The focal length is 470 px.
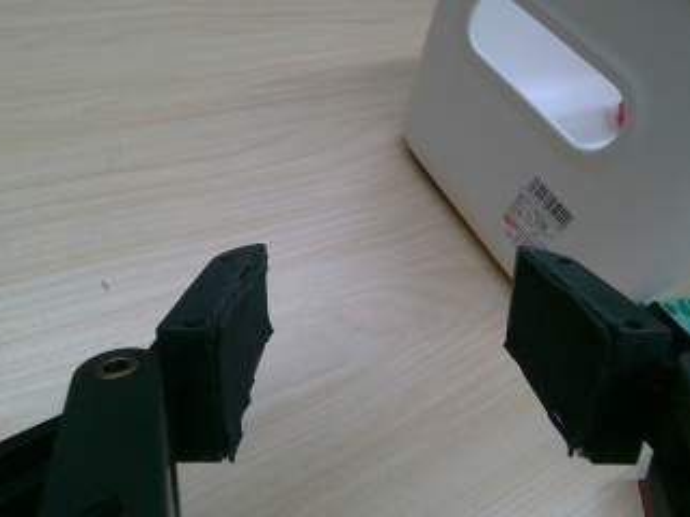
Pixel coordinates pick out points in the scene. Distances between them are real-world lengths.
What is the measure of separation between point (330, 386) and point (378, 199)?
11.3 centimetres

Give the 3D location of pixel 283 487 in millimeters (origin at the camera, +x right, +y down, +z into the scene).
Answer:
(-22, 83, 169)

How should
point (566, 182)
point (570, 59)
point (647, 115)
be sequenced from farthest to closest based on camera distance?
1. point (570, 59)
2. point (566, 182)
3. point (647, 115)

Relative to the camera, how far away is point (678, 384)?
0.209ft

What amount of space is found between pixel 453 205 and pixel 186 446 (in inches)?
8.30

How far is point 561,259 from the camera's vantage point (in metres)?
0.094

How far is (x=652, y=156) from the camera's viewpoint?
0.506 ft

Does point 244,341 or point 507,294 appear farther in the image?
point 507,294

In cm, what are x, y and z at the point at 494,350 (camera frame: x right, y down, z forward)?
(7.1, 4.3, 22.0)

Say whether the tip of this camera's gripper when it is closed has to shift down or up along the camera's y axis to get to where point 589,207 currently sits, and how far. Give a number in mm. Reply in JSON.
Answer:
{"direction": "up", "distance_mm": 27}

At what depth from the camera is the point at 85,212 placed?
222 millimetres

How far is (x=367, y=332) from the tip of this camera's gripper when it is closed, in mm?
102

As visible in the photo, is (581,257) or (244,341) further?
(581,257)

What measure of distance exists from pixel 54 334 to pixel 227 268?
0.449 feet

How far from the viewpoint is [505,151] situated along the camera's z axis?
0.208 m

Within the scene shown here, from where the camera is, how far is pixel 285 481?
171 mm

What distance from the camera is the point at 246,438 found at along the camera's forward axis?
17.7 centimetres

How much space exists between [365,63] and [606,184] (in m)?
0.221

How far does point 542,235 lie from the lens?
0.205 meters

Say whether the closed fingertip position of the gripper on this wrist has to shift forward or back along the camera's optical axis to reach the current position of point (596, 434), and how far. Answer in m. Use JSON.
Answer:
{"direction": "back", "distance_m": 0.041}

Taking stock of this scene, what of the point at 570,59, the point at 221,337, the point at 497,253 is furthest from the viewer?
the point at 570,59

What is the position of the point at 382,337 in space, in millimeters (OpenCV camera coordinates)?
(17, 36, 213)

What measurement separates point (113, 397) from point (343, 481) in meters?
0.133

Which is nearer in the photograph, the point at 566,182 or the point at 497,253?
the point at 566,182

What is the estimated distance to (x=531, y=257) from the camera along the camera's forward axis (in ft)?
0.308

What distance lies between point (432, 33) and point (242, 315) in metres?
0.199

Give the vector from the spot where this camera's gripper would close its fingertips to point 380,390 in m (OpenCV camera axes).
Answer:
(0.004, 0.048, 0.084)
